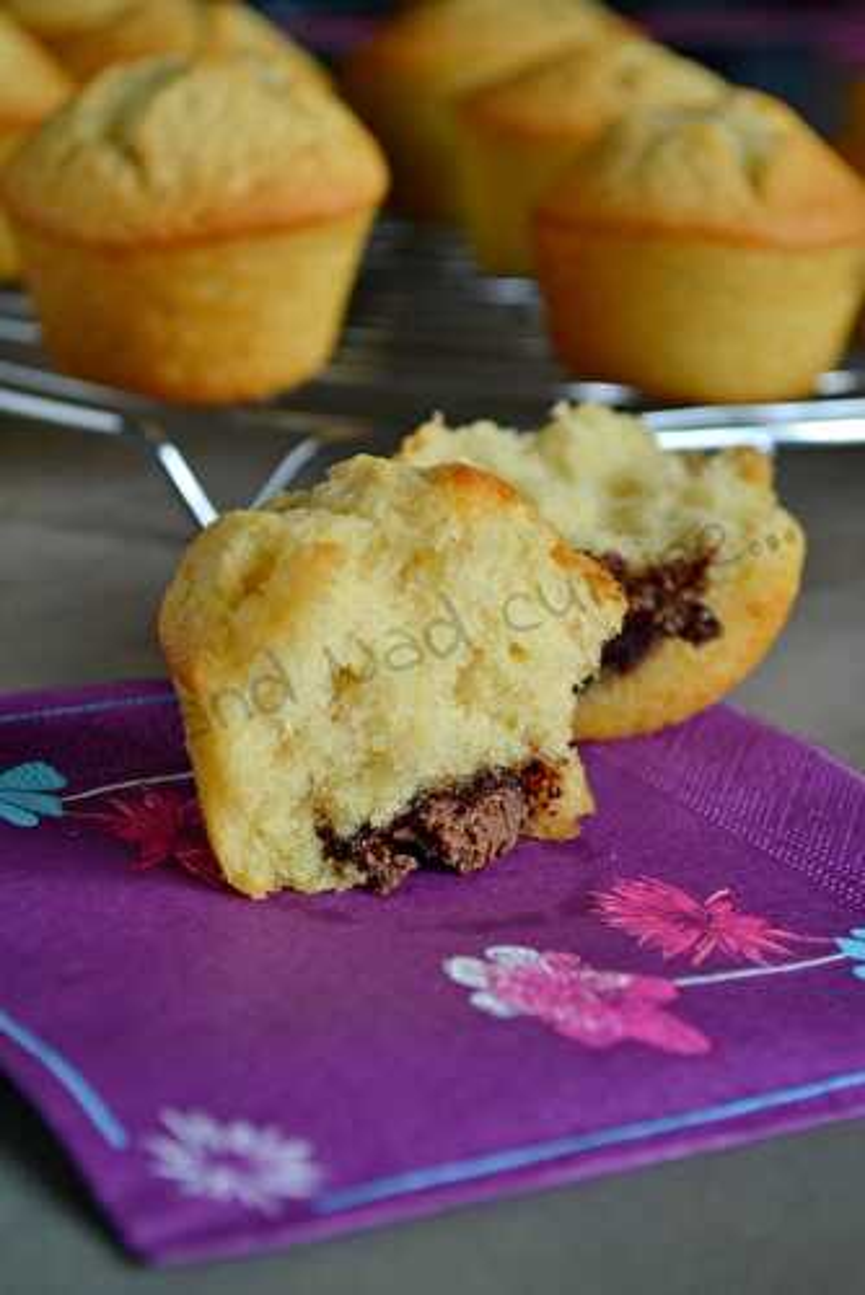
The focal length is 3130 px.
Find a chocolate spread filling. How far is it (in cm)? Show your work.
Location: (446, 827)
Opposite edges: (337, 861), (558, 786)
Size in pixels = √((558 − 337)² + (861 − 786)²) = 233 px
Real size ≈ 3.2 cm
Distance = focal length × real size / size in pixels = 3130 × 3.2 / 233 = 43.0 cm
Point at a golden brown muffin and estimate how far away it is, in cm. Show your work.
Location: (384, 674)
Opposite edges: (203, 804), (571, 550)
Size in pixels = √((571 − 203)² + (804 − 550)²) = 447 px
Real size ≈ 6.2 cm
Distance = focal length × real size / size in pixels = 3130 × 6.2 / 447 = 43.4 cm
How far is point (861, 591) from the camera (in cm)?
58.6
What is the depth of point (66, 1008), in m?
0.382
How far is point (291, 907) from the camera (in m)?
0.418
